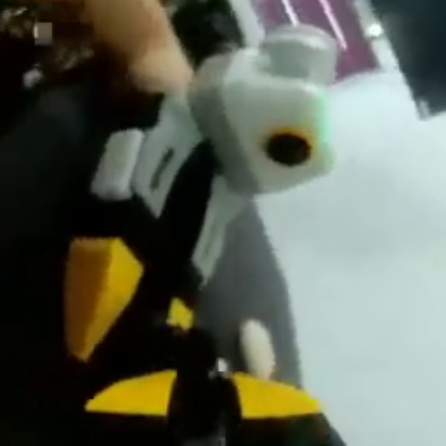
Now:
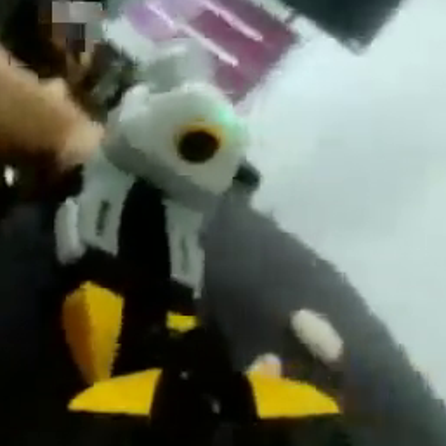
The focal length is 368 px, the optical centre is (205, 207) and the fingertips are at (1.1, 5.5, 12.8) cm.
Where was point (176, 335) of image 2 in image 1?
[181, 333]
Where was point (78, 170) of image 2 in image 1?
[157, 102]
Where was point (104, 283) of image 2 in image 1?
[133, 242]
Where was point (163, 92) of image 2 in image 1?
[277, 76]
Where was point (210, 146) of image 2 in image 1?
[299, 155]
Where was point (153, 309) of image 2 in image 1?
[162, 288]
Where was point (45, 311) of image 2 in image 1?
[53, 237]
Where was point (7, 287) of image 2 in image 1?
[16, 184]
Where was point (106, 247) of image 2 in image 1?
[153, 203]
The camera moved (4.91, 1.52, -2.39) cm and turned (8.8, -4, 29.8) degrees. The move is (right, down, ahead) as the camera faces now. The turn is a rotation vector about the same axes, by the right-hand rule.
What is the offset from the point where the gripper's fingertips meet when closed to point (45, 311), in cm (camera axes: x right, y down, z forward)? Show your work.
Match in image 1: (53, 237)
Lens distortion: too large to triangulate
Depth ≈ 16.5 cm
Right of the camera ≈ -7.9 cm
Down from the camera ≈ 5.2 cm
From the fingertips = (right, down, depth) - fingertips = (-7.9, 5.2, 16.5) - (1.1, 5.5, 12.8) = (-9.0, -0.3, 3.7) cm
Between the fingers? no
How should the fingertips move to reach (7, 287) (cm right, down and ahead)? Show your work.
Match in image 1: (16, 184)
Lens distortion: too large to triangulate
Depth ≈ 15.9 cm
Right of the camera ≈ -9.7 cm
Down from the camera ≈ 3.9 cm
From the fingertips = (right, down, depth) - fingertips = (-9.7, 3.9, 15.9) - (1.1, 5.5, 12.8) = (-10.8, -1.6, 3.1) cm
Between the fingers? no
